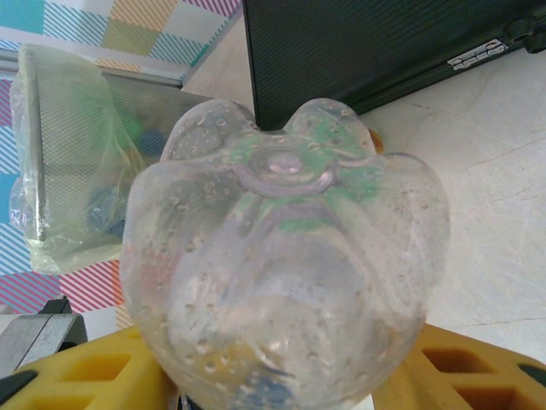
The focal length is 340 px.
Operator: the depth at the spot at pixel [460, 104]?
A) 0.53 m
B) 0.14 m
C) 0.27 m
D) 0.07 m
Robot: C
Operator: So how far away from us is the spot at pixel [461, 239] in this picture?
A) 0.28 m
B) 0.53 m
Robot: A
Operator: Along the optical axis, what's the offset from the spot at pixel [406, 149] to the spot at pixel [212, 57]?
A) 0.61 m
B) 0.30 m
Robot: B
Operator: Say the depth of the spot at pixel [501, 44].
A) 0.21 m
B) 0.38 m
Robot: A
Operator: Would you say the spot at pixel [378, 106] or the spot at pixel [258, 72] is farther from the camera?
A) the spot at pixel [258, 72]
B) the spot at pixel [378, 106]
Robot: A
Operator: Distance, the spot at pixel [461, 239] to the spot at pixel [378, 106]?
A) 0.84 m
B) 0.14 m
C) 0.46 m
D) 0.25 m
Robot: B
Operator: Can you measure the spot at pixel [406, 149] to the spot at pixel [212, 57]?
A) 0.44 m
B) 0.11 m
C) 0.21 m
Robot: A
